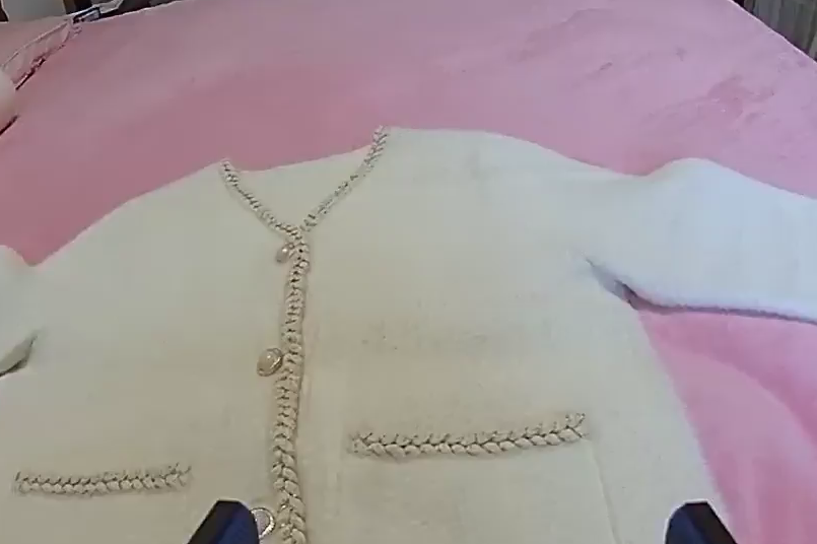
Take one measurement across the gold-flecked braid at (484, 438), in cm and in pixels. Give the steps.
Physical size ≈ 14.1 cm
Edge pixels: (350, 450), (585, 430)
Size in pixels = sqrt((585 - 350)^2 + (450 - 430)^2) = 236 px
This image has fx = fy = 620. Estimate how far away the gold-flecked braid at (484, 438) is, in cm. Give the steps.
Depth = focal length * physical size / size in pixels = 620 * 14.1 / 236 = 37.0 cm
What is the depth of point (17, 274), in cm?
51.5
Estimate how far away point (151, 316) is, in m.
0.471
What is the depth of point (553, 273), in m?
0.467
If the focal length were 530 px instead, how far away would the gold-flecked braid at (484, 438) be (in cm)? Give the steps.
Depth = focal length * physical size / size in pixels = 530 * 14.1 / 236 = 31.7 cm
